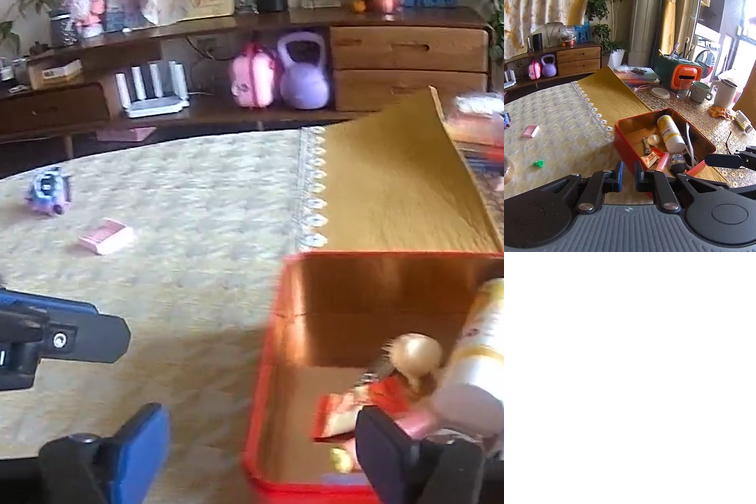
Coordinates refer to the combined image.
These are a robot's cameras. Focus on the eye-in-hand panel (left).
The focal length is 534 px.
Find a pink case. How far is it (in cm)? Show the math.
Position in the image: (253, 84)
Opposite edges: (229, 74), (275, 77)
Size in the image = √((275 − 229)² + (77 − 74)²) = 46 px
True size ≈ 15.5 cm
Distance from the camera = focal length × true size ÷ size in the image = 534 × 15.5 ÷ 46 = 179.9 cm
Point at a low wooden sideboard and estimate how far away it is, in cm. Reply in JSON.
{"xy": [202, 84], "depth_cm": 199.7}
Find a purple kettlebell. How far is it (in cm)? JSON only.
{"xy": [306, 72], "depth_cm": 164.4}
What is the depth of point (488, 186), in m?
0.535
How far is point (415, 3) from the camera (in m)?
1.646
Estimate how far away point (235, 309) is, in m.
0.417
